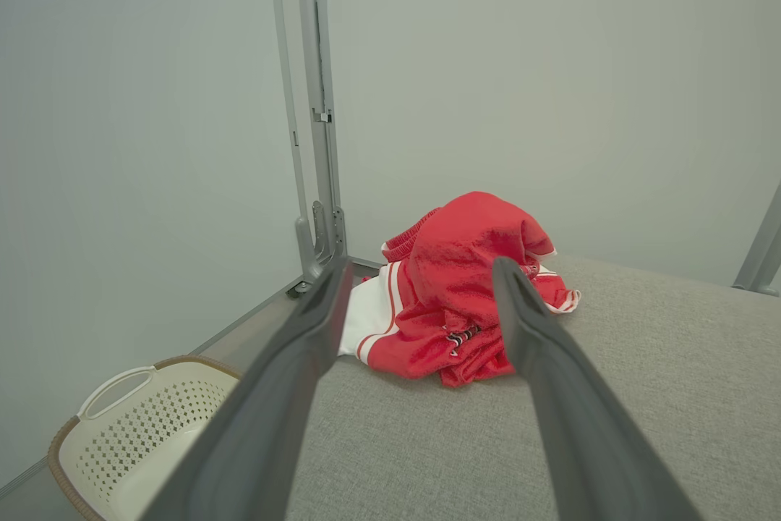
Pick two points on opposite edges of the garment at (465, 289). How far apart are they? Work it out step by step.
True span ~ 18.5 cm
Opposite edges: (387, 371), (534, 219)
Span in the image = sqrt((534 - 387)**2 + (371 - 219)**2) = 211 px
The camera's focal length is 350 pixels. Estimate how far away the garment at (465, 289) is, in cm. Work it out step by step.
Depth = focal length * true span / span in the image = 350 * 18.5 / 211 = 30.7 cm
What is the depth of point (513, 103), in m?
0.73
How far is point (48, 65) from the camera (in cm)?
41.6
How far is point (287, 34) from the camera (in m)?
0.77
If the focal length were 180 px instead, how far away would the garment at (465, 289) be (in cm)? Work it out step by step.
Depth = focal length * true span / span in the image = 180 * 18.5 / 211 = 15.8 cm
